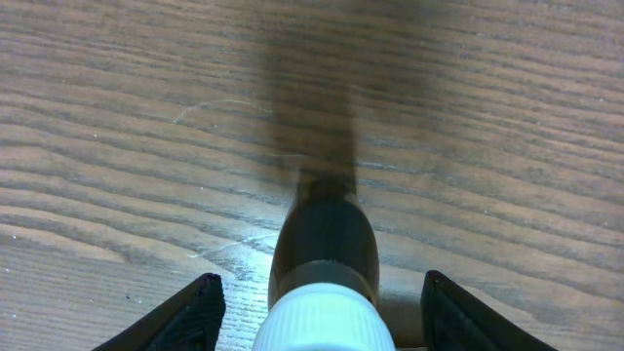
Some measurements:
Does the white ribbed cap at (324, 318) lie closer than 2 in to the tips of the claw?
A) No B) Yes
B) Yes
